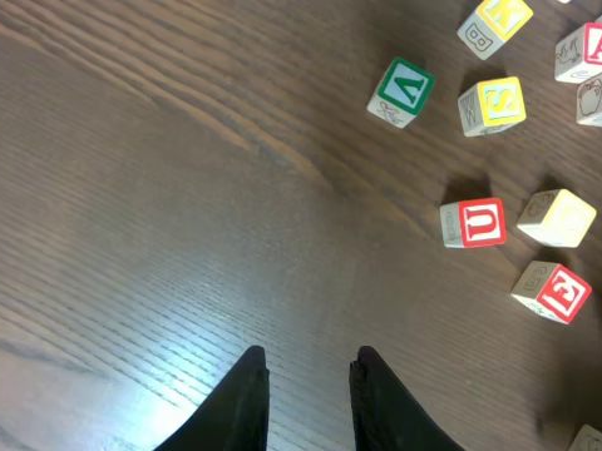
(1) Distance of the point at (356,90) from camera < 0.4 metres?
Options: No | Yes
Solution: Yes
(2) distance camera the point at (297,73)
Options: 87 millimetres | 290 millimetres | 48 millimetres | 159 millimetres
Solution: 290 millimetres
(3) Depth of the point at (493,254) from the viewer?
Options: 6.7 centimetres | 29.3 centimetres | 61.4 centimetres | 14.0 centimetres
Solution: 29.3 centimetres
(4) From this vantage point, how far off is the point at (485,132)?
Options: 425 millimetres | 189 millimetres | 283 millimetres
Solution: 283 millimetres
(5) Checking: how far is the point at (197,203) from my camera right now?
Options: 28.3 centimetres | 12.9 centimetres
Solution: 28.3 centimetres
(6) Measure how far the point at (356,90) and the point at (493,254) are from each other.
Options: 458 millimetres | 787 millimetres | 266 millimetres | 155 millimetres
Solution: 155 millimetres
